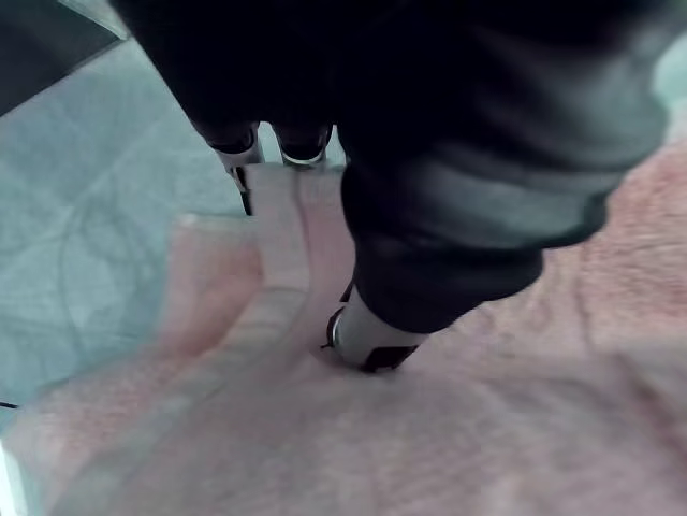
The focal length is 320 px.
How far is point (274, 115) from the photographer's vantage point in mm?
87

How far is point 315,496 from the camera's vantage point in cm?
7.8

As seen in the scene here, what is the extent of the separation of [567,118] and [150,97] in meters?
0.171

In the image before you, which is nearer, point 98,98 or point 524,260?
point 524,260

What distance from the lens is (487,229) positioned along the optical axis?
0.190ft

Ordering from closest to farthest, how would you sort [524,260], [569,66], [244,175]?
[569,66] < [524,260] < [244,175]

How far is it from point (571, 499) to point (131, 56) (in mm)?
228

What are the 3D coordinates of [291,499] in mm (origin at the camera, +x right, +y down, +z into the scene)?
(-15, 55, 79)

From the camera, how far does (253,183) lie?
0.132 meters

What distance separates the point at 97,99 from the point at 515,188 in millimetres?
192

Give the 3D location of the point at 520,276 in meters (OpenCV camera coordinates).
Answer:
(0.034, 0.001, 0.065)

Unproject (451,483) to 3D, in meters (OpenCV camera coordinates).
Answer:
(0.024, 0.052, 0.079)

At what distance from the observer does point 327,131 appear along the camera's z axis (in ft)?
0.358

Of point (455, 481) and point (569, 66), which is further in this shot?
point (455, 481)

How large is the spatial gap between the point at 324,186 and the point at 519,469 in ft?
0.359

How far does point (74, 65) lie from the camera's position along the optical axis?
0.492ft

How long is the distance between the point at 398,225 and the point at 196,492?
0.299 ft

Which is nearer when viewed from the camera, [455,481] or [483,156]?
[483,156]

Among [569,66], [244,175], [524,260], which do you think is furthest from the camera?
[244,175]

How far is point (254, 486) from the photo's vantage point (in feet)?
0.279

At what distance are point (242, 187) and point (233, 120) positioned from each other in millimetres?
44

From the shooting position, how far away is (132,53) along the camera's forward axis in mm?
147

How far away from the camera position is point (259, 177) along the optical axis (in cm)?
13.1
